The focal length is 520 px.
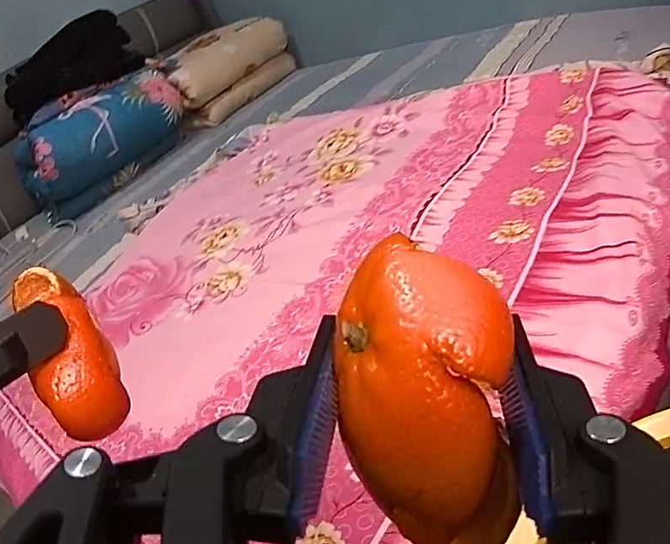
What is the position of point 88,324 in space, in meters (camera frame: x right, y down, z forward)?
(-0.092, 0.022, 0.179)

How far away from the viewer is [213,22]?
8.006 ft

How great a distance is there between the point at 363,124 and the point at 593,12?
2.906 feet

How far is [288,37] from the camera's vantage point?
226.5 centimetres

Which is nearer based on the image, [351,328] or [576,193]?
[351,328]

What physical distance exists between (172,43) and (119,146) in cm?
96.4

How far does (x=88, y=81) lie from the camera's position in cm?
164.9

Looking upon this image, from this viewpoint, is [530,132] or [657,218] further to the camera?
[530,132]

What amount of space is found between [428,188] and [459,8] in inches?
48.40

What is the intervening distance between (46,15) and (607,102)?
2.366 metres

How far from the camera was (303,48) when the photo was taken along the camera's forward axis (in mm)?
2251

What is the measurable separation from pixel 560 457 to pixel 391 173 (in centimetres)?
84.5

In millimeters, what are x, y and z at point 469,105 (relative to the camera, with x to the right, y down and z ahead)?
(263, -328, 972)

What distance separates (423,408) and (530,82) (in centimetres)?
95.8

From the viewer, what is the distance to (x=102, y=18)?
1.643 metres

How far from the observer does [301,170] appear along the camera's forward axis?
112.8 centimetres

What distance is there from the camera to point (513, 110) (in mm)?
870

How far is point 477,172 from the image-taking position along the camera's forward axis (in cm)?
78.0

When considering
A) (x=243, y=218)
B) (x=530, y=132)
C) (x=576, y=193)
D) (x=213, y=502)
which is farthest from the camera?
(x=243, y=218)

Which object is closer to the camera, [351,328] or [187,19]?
[351,328]

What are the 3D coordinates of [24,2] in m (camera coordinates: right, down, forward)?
(-1.495, -1.133, 1.858)

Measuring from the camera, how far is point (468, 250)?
0.639m

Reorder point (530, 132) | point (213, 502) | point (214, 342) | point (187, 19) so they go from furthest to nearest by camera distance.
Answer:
point (187, 19) → point (530, 132) → point (214, 342) → point (213, 502)
